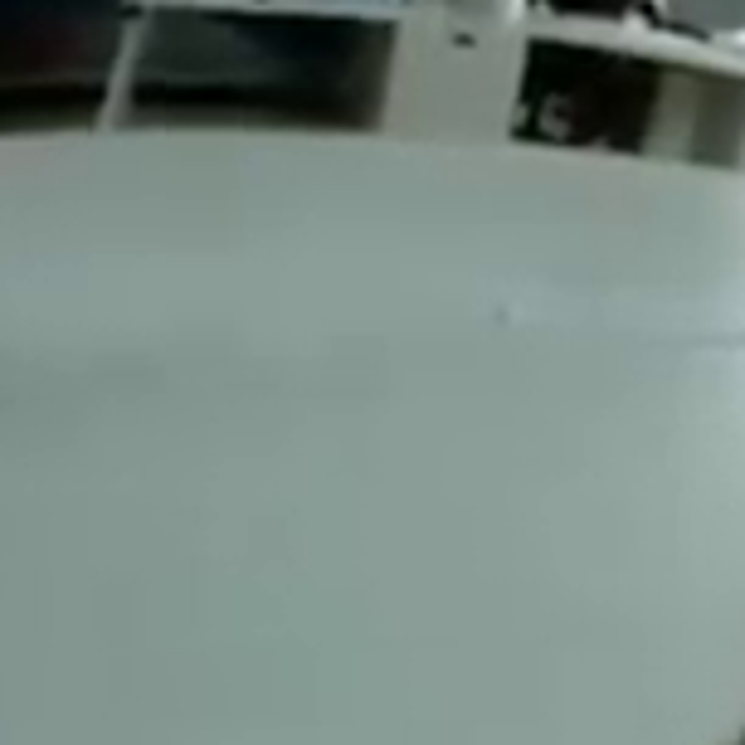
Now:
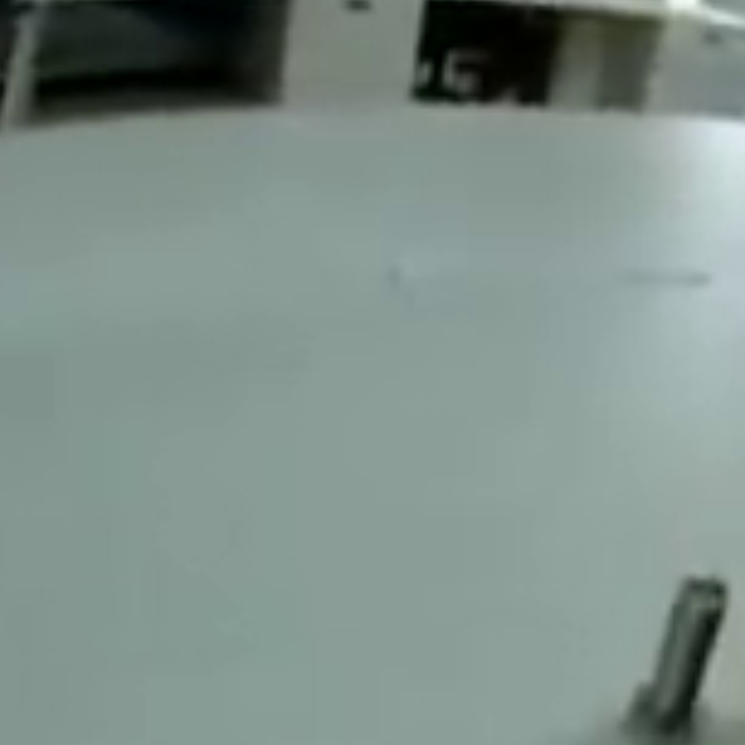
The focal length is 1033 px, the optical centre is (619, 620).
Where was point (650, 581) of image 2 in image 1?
[741, 638]
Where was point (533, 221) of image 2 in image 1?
[633, 270]
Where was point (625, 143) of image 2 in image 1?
[720, 200]
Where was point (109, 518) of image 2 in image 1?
[199, 522]
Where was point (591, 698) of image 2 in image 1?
out of view
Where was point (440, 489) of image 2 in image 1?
[533, 527]
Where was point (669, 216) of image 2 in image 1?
out of view
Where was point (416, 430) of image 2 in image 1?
[511, 467]
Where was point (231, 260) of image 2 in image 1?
[332, 280]
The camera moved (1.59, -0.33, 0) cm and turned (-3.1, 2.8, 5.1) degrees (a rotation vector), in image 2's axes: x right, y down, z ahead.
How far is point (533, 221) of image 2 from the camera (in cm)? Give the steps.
In image 1: (633, 270)
Lens distortion: too large to triangulate
Estimated depth ≈ 83.2 cm
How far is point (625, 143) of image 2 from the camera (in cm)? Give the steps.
In image 1: (720, 200)
Lens distortion: too large to triangulate
Estimated depth ≈ 113.9 cm
